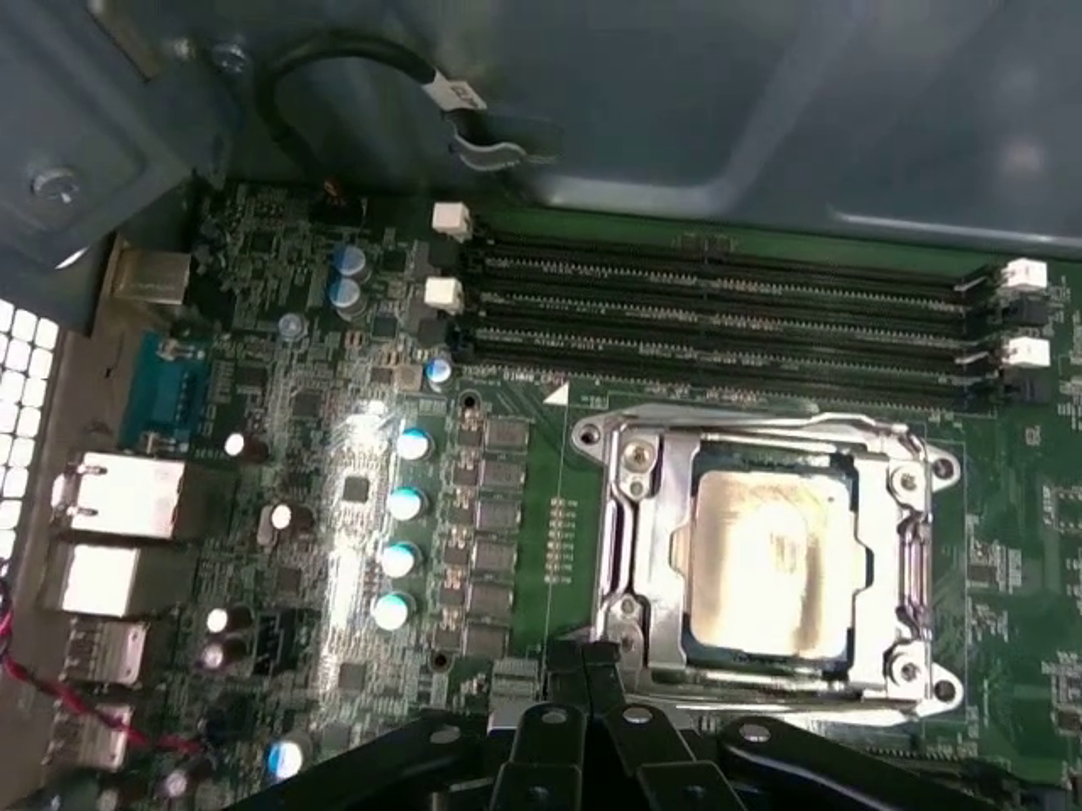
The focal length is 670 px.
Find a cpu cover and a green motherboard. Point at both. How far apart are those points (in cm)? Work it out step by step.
Cpu cover: at (651, 509), depth ≈ 16.8 cm
Green motherboard: at (306, 424), depth ≈ 17.6 cm
Difference across the image ≈ 9.1 cm
Depth difference = 17.6 - 16.8 = 0.8 cm
Straight-line distance = sqrt(difference across the image^2 + depth difference^2) = sqrt(9.1^2 + 0.8^2) = 9.1 cm
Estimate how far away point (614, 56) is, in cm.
13.3
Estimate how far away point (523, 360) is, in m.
0.179
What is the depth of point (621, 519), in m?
0.169
